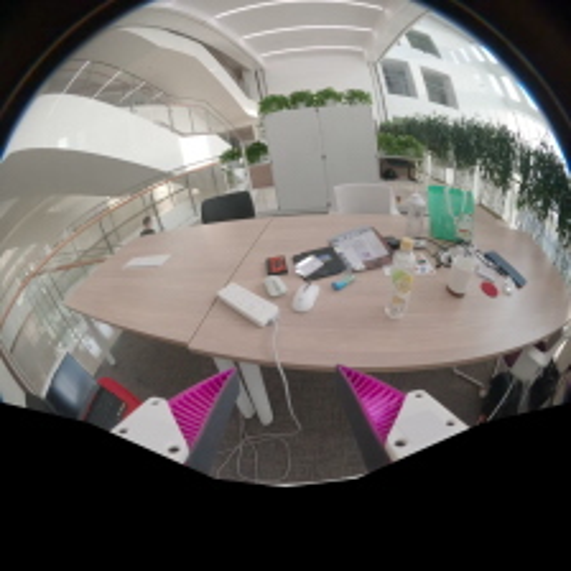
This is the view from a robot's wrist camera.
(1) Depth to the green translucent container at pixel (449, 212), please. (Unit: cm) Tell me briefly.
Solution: Its depth is about 76.6 centimetres.
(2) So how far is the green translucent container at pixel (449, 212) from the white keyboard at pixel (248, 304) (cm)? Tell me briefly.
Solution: Roughly 94.5 centimetres.
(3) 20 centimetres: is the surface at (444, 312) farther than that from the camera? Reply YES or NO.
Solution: YES
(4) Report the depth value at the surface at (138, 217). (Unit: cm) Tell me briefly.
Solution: About 300.5 centimetres from the camera.
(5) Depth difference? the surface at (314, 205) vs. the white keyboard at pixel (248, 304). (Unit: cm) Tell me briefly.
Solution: Roughly 251.9 centimetres farther from the camera.
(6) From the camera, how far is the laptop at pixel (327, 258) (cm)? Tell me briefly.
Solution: 84.4 centimetres, roughly.
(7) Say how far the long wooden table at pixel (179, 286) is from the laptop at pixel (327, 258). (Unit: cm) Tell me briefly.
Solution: About 61.6 centimetres, straight-line.
